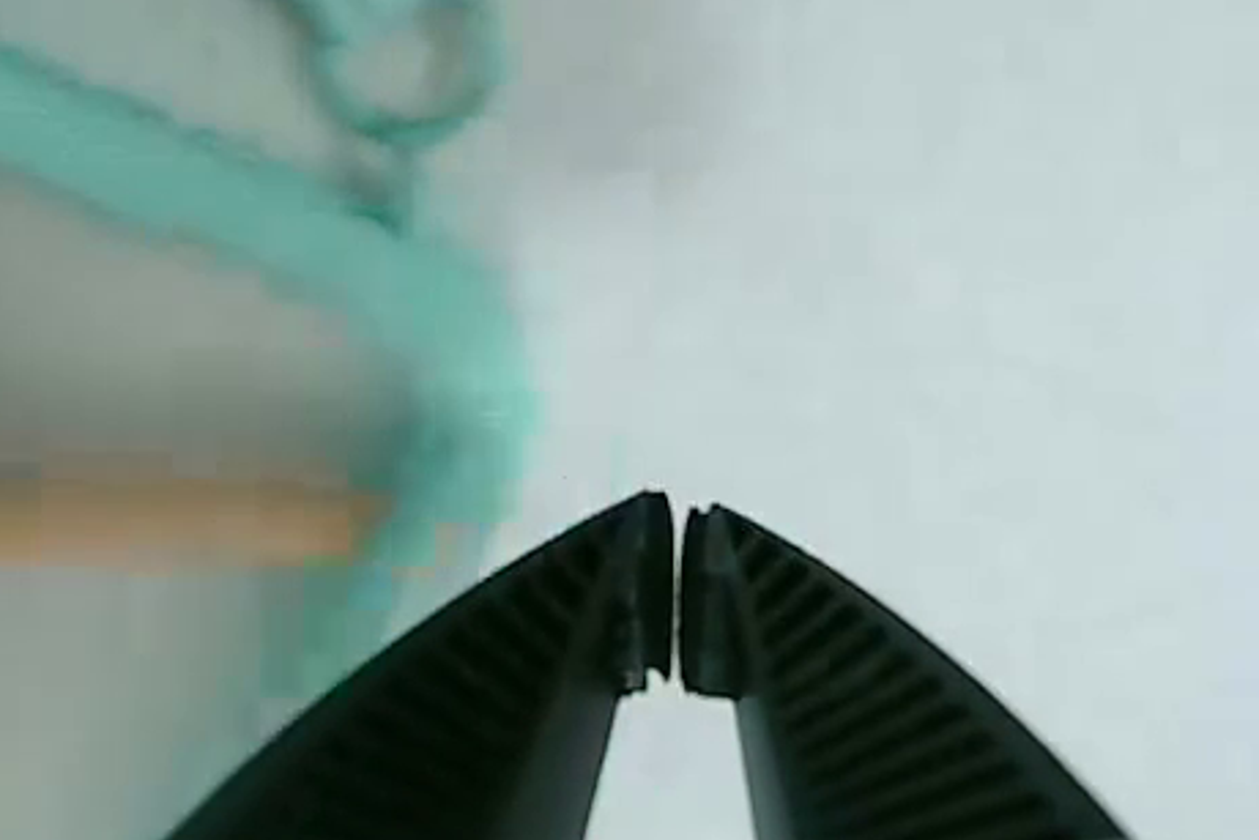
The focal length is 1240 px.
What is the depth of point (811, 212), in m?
0.177
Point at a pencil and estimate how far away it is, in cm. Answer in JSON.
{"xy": [99, 515], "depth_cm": 16.9}
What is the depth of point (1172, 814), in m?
0.214
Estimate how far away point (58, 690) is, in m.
0.172
